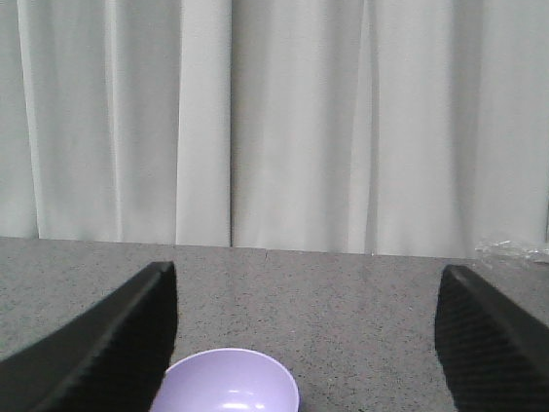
Query: Estimate the camera's range to the bowl. Report lengths in mm. Answer in a sentence.
Result: The estimated depth of the bowl from the camera is 486 mm.
Query: Need to align with the bowl: what's my horizontal and vertical correction? Report lengths in mm. Answer in a sentence.
Result: The sideways and vertical offset from the gripper's axis to the bowl is 84 mm left and 301 mm down.
